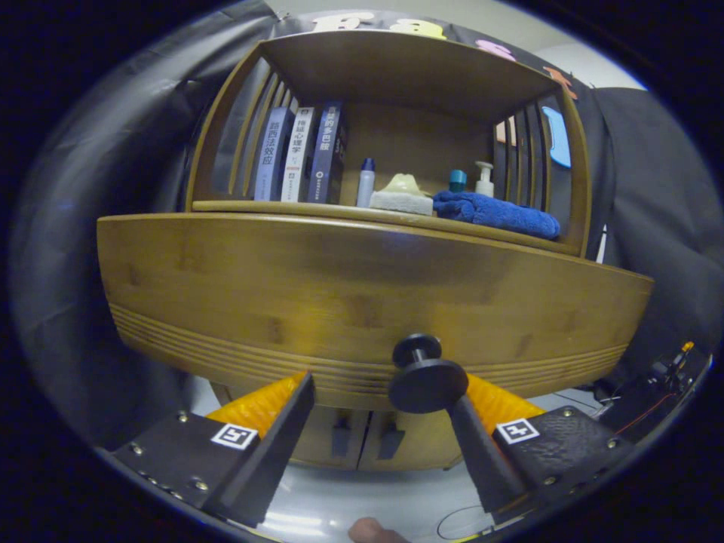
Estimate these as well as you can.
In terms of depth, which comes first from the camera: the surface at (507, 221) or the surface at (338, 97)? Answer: The surface at (507, 221).
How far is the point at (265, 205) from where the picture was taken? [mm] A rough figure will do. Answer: 247 millimetres.
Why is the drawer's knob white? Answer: The knob is actually black, not white.
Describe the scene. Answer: A two-jawed gripper faces a wooden cabinet with a drawer that has a round black knob. The open shelf above holds books, a few bottles, folded cloth and other small items. Dark sheeting hangs around it, and colourful letter shapes are visible at the top.
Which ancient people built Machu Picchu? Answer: The Inca
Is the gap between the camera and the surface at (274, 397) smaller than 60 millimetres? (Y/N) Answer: N.
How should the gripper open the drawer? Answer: Grip the knob firmly and pull straight out.
